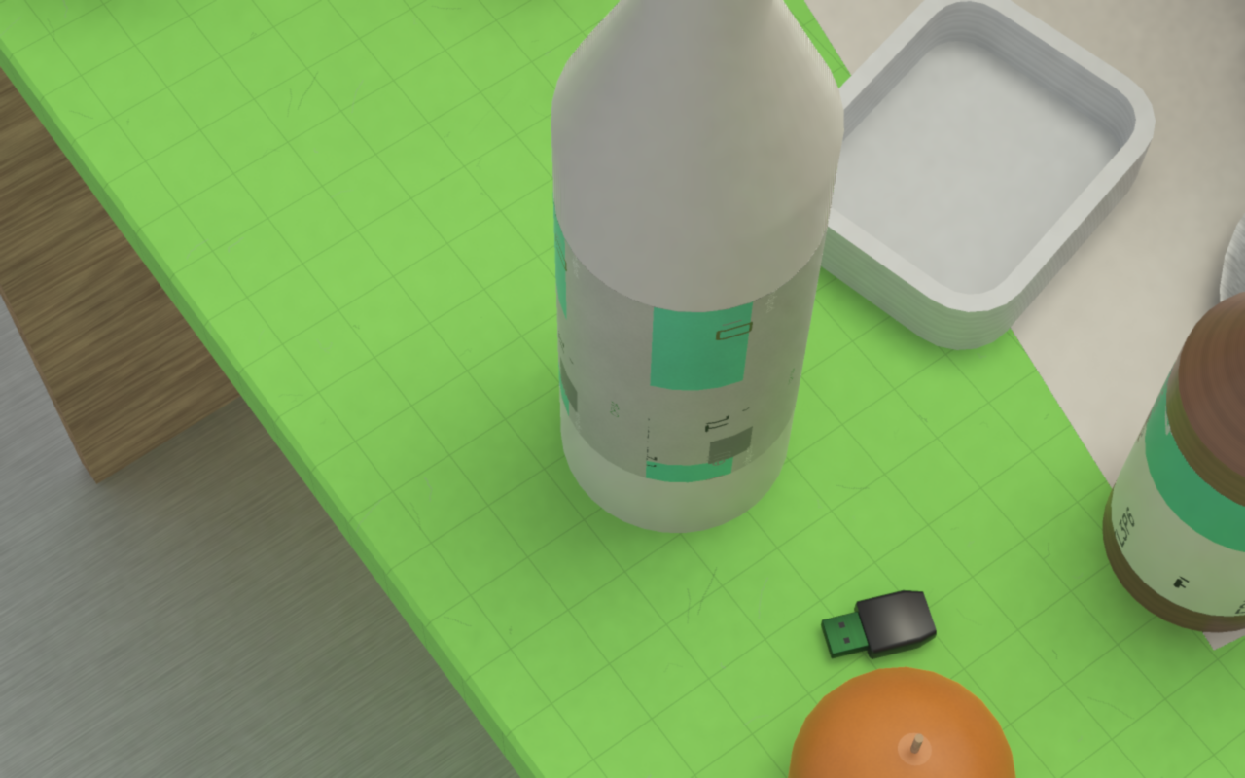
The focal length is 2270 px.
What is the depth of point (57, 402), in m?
1.42
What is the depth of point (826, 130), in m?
0.57
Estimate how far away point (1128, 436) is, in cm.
75.5
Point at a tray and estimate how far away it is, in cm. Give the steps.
Location: (977, 166)
Opposite edges: (868, 300), (1060, 33)
Span in pixels = sqrt((1060 - 868)^2 + (300 - 33)^2) = 329 px
Actual span ≈ 11.9 cm
Depth = focal length * actual span / span in pixels = 2270 * 11.9 / 329 = 82.1 cm
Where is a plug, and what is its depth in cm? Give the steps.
Location: (881, 625)
Opposite edges: (825, 639), (930, 614)
Span in pixels = sqrt((930 - 825)^2 + (639 - 614)^2) = 108 px
Actual span ≈ 3.4 cm
Depth = focal length * actual span / span in pixels = 2270 * 3.4 / 108 = 71.5 cm
